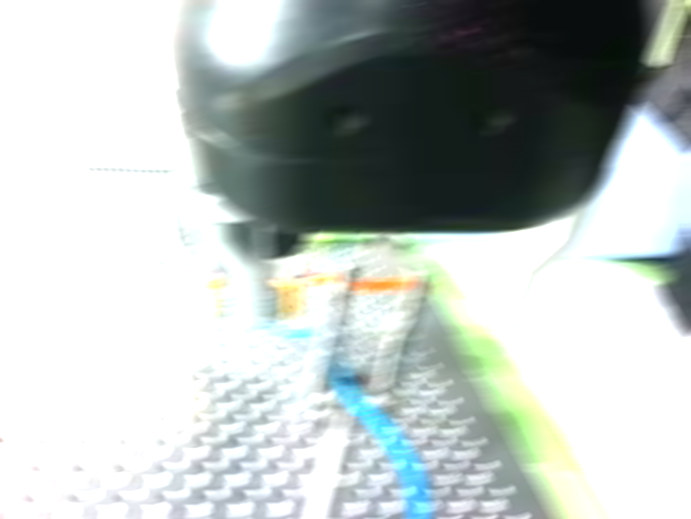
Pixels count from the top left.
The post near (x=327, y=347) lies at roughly twenty-one centimetres from the camera.
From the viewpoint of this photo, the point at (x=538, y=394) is forty-seven centimetres away.
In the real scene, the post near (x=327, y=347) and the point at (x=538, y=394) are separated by thirty-one centimetres, point to point.
